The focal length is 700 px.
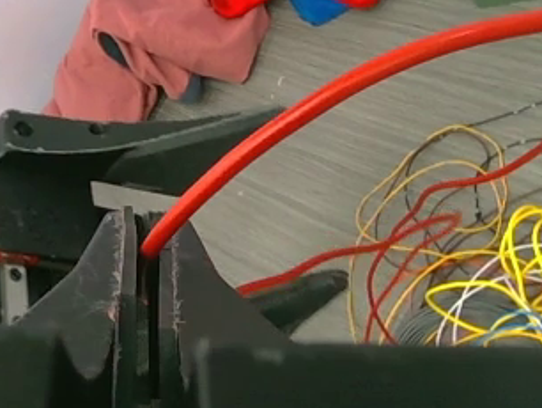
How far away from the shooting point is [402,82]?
63.0 cm

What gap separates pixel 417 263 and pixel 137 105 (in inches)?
12.87

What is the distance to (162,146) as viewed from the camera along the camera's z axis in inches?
11.40

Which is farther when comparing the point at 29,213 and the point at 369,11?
the point at 369,11

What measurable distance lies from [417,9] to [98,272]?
1.954 feet

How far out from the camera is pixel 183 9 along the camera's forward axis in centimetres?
69.1

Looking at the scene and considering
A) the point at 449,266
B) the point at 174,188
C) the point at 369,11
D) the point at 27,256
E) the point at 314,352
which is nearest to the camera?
the point at 314,352

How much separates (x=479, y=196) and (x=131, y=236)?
0.480 m

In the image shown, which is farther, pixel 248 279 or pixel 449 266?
pixel 248 279

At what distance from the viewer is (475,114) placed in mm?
591

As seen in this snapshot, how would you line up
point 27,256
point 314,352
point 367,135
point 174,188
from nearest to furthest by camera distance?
1. point 314,352
2. point 27,256
3. point 174,188
4. point 367,135

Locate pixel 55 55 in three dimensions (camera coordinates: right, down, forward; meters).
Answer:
(-0.269, -0.185, 0.832)

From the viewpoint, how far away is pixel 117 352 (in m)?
0.077

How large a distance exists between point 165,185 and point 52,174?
0.170 ft

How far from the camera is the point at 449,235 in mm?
567

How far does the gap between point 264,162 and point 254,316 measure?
22.54 inches

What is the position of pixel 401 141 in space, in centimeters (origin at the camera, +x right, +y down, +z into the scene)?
(10.9, -5.5, 61.0)

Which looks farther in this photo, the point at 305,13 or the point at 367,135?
the point at 305,13

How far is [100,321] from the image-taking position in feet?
0.277

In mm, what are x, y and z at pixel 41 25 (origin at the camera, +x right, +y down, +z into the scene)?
(-277, -216, 799)

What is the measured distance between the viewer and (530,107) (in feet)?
1.877

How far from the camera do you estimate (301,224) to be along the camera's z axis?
0.624 metres

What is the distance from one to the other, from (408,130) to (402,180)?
1.77 inches
